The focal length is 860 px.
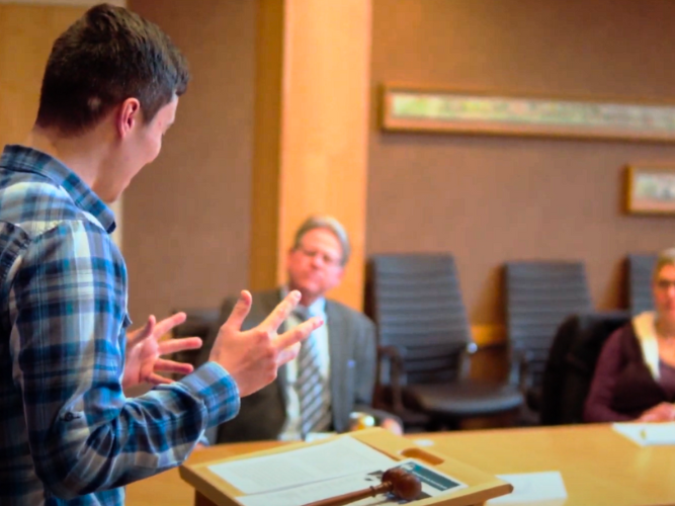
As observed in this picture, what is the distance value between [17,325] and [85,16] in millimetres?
390

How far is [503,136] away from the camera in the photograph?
4758mm

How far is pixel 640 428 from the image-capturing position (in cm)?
242

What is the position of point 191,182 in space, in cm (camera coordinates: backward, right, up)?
(-453, -77, 37)

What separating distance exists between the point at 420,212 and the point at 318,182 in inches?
43.2

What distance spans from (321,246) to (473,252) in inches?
86.3

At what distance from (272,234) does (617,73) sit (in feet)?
8.05

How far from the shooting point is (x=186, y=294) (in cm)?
460

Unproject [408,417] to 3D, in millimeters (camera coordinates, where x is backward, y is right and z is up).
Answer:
(-3938, 325, -755)

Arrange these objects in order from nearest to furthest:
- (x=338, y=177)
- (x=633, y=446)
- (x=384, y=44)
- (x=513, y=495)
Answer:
(x=513, y=495) → (x=633, y=446) → (x=338, y=177) → (x=384, y=44)

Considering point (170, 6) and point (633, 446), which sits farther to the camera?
point (170, 6)

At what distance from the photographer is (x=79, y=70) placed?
3.33ft

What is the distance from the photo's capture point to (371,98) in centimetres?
451

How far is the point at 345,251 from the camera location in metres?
2.82

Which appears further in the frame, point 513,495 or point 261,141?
point 261,141

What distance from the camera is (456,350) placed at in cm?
441

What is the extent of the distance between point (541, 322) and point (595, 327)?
1559 millimetres

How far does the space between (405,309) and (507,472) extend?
2.40m

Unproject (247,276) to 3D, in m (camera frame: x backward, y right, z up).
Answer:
(-4.69, -0.49, -0.13)

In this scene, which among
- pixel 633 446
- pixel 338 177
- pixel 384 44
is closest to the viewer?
pixel 633 446

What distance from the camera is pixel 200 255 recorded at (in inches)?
181

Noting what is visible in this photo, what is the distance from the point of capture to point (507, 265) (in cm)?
471

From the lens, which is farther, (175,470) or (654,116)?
(654,116)
